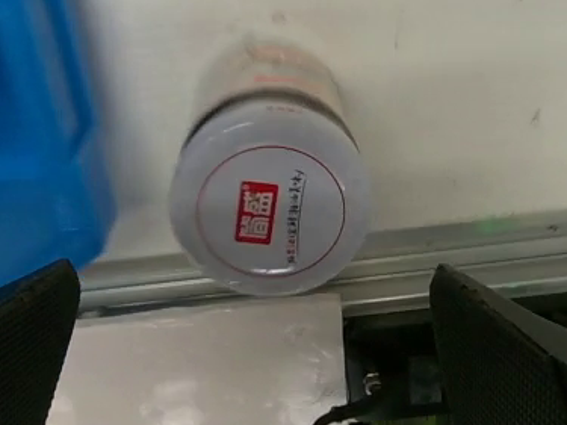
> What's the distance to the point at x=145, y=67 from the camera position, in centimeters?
About 25.0 cm from the camera.
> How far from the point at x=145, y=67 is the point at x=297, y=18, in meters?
~0.067 m
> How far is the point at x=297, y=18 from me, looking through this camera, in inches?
9.6 in or so.
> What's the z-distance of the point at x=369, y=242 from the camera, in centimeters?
I'd say 29.7 cm.
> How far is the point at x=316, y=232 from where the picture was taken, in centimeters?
That's 18.0 cm.
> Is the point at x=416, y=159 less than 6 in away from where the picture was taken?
no
